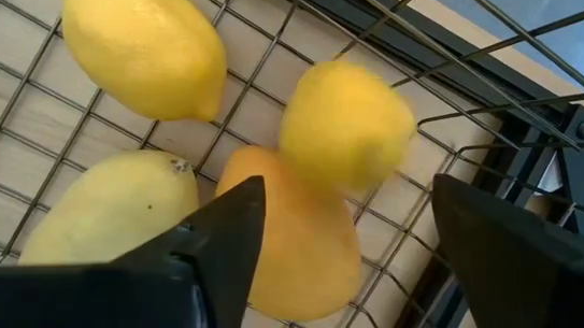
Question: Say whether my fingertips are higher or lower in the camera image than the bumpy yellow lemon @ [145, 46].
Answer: Lower.

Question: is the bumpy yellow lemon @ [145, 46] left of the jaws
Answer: Yes.

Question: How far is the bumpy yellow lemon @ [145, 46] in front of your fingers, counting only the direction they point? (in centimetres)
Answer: 2.4 cm.

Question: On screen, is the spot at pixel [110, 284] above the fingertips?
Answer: No.

